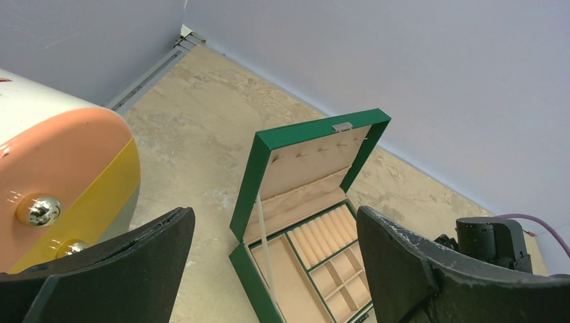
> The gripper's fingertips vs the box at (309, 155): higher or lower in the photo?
Lower
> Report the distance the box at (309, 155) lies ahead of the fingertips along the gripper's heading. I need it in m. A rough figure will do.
0.19 meters
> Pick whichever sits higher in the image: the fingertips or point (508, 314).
The fingertips
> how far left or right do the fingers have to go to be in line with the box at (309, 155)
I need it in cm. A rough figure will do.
Right: 4 centimeters
